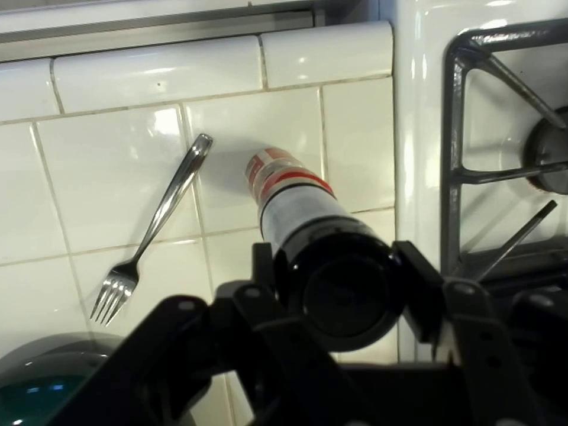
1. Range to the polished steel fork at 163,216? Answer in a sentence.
The depth of the polished steel fork at 163,216 is 0.348 meters.
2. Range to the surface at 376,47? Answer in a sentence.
The depth of the surface at 376,47 is 0.348 meters.
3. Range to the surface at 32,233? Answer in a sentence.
The depth of the surface at 32,233 is 0.339 meters.
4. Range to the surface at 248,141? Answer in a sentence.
The depth of the surface at 248,141 is 0.350 meters.
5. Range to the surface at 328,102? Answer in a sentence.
The depth of the surface at 328,102 is 0.354 meters.
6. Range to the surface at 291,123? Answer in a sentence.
The depth of the surface at 291,123 is 0.353 meters.
